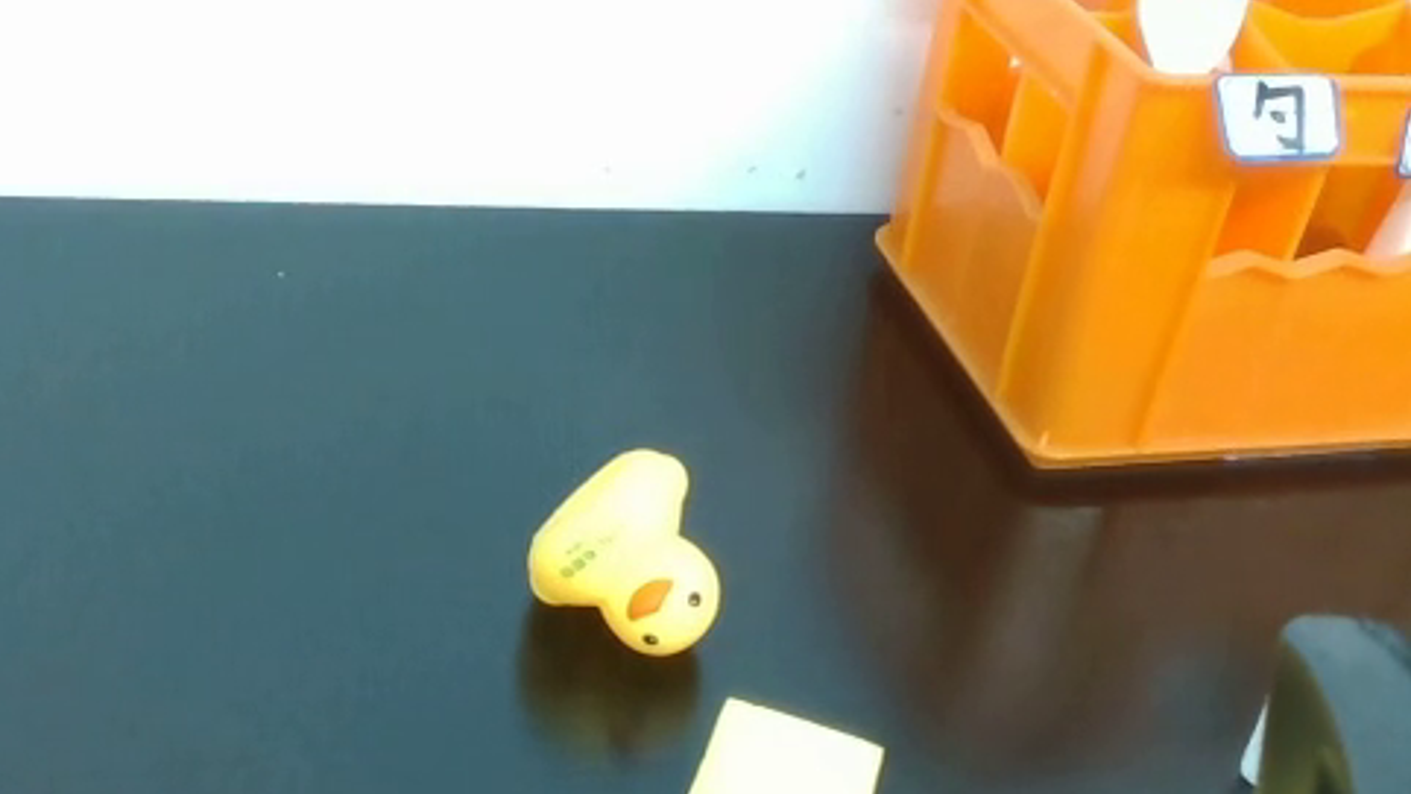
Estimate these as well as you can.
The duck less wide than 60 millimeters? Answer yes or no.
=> Yes
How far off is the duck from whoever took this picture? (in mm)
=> Measured from the camera, the duck is 443 millimeters away.
